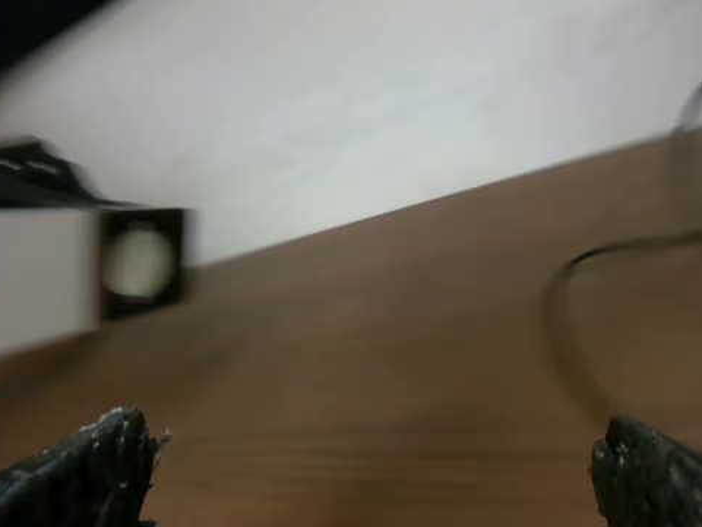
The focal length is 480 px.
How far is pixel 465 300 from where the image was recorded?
0.419 m

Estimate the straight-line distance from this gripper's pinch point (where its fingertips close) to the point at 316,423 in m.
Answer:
0.292

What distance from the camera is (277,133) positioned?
654 millimetres

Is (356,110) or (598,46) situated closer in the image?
(598,46)

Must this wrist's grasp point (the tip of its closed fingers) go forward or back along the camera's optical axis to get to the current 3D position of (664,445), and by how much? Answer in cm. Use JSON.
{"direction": "back", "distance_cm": 2.1}

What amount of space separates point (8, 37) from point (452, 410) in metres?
0.827

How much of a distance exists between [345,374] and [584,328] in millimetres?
194

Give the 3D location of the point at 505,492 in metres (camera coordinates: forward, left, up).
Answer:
(0.257, -0.086, -0.127)

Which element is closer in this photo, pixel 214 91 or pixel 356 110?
pixel 356 110

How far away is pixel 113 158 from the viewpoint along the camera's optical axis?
0.761 meters

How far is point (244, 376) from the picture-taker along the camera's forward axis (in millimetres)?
473

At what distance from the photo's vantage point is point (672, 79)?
1.567 ft

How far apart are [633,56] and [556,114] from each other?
9.4 cm

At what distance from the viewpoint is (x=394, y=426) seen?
33.4 centimetres

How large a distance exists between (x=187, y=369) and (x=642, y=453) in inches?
20.36

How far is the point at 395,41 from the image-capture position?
21.35 inches

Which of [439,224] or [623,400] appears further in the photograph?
[439,224]

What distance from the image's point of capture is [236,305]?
62.5cm

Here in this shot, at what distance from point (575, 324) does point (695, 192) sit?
7.54 inches

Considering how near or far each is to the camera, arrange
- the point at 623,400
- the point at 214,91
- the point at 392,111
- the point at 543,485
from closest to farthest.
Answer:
the point at 543,485, the point at 623,400, the point at 392,111, the point at 214,91

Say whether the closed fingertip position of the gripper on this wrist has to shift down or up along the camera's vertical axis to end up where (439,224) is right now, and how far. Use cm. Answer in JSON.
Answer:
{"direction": "up", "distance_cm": 8.1}

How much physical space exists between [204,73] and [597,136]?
0.501m

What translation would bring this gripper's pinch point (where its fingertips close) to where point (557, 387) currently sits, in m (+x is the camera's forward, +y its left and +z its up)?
(0.205, -0.129, -0.046)

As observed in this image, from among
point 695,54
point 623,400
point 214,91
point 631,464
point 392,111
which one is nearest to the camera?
point 631,464

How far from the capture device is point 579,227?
1.429 ft

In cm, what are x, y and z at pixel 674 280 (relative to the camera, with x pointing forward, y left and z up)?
(33.0, -23.6, -1.2)

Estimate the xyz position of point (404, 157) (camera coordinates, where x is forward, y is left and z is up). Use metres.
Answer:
(0.618, -0.071, 0.139)
